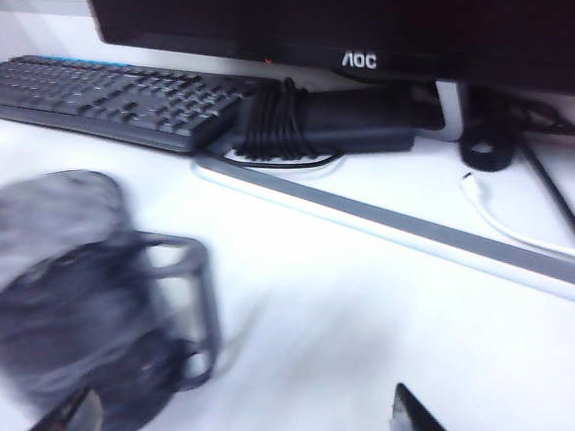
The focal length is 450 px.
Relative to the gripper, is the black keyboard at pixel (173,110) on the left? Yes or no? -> yes
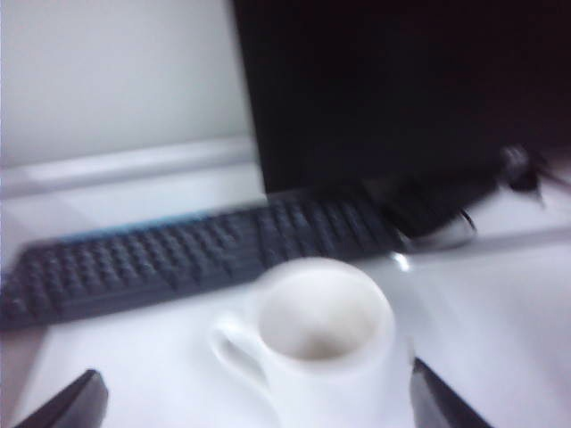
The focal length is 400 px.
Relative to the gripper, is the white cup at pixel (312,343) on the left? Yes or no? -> no
